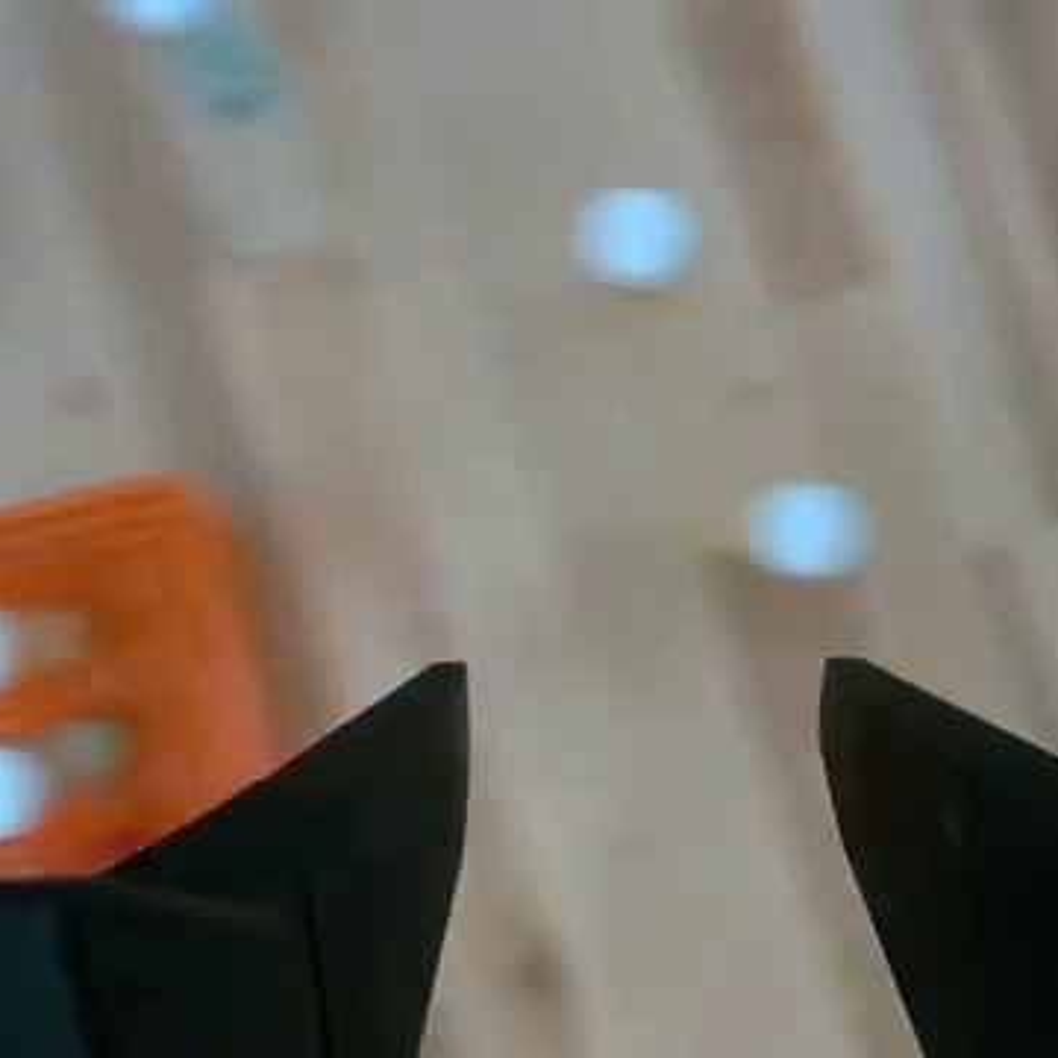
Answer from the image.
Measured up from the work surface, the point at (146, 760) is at 0.0 cm.
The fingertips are 21.6 cm off the work surface.
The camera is 32.6 cm above the work surface.
